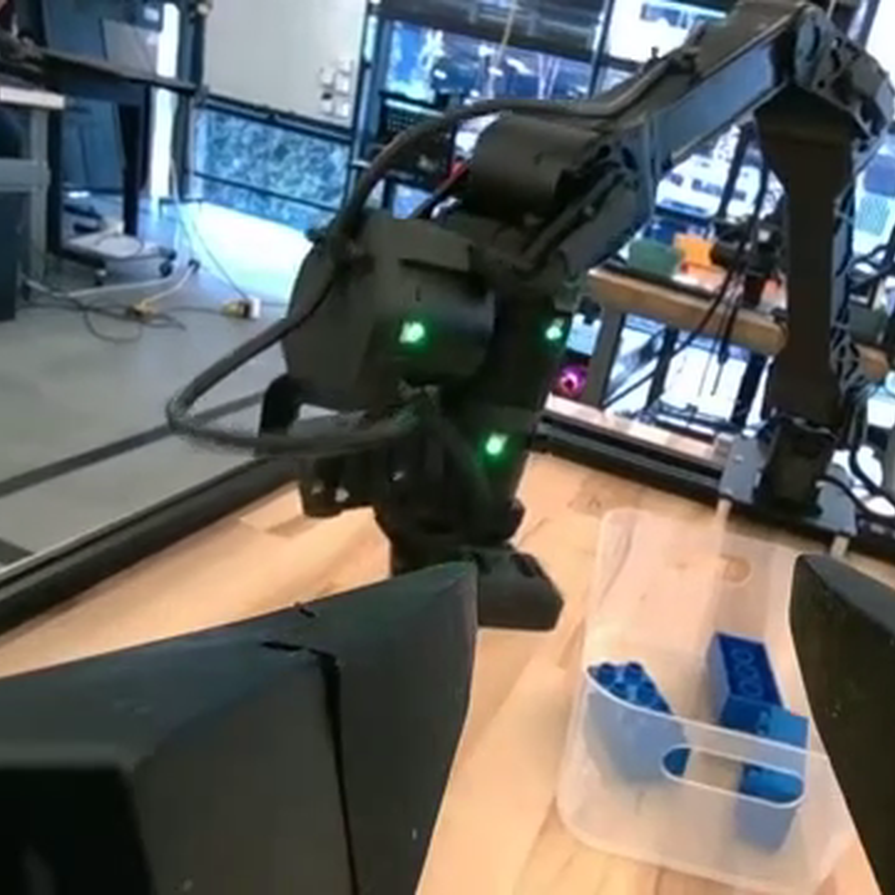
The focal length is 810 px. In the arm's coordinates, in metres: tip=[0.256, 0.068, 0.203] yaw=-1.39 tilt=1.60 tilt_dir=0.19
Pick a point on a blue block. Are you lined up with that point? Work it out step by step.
Blue block: pixel (742, 682)
Spot straight below the gripper: below the picture
Error right in the picture ≈ 0.136 m
Error up in the picture ≈ 0.290 m
Picture right, in the arm's axes = (cos(yaw), sin(yaw)) = (cos(-1.39), sin(-1.39)) = (0.180, -0.984)
Picture up, in the arm's axes = (-sin(yaw), cos(yaw)) = (0.984, 0.180)
Move = error right × picture right + error up × picture up = 0.136 × (0.180, -0.984) + 0.290 × (0.984, 0.180) = (0.310, -0.082) m
New position = tip + move = (0.256, 0.068) + (0.310, -0.082) = (0.566, -0.014) m
Length of the move = √(0.310² + (-0.082)²) = 0.321 m
Lined up (within 0.02 m)? 0.321 ≥ 0.02, so no
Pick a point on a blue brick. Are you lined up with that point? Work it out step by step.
Blue brick: pixel (769, 784)
Spot straight below the gripper: below the picture
Error right in the picture ≈ 0.115 m
Error up in the picture ≈ 0.173 m
Picture right, in the arm's axes = (cos(yaw), sin(yaw)) = (cos(-1.39), sin(-1.39)) = (0.180, -0.984)
Picture up, in the arm's axes = (-sin(yaw), cos(yaw)) = (0.984, 0.180)
Move = error right × picture right + error up × picture up = 0.115 × (0.180, -0.984) + 0.173 × (0.984, 0.180) = (0.191, -0.082) m
New position = tip + move = (0.256, 0.068) + (0.191, -0.082) = (0.447, -0.014) m
Length of the move = √(0.191² + (-0.082)²) = 0.208 m
Lined up (within 0.02 m)? 0.208 ≥ 0.02, so no
